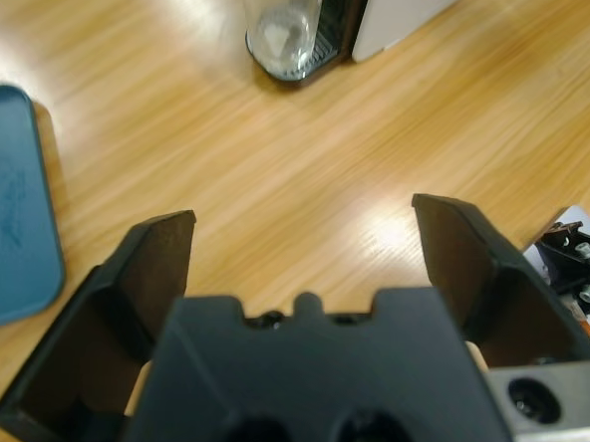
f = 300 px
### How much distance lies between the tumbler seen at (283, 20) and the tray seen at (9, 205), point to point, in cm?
~31.1 cm

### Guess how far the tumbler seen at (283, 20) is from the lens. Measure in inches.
~9.9 in

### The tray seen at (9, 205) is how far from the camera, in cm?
~28.8 cm

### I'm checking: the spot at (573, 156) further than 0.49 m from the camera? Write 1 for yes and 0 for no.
0

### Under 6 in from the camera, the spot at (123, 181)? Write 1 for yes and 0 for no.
0

